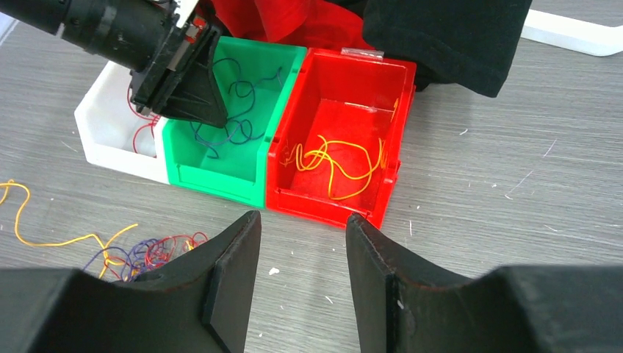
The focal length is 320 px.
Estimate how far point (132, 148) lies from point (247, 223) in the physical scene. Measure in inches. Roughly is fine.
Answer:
15 in
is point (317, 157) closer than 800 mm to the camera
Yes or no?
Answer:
yes
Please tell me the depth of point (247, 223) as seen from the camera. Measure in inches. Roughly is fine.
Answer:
5 in
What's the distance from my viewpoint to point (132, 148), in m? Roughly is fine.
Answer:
0.42 m
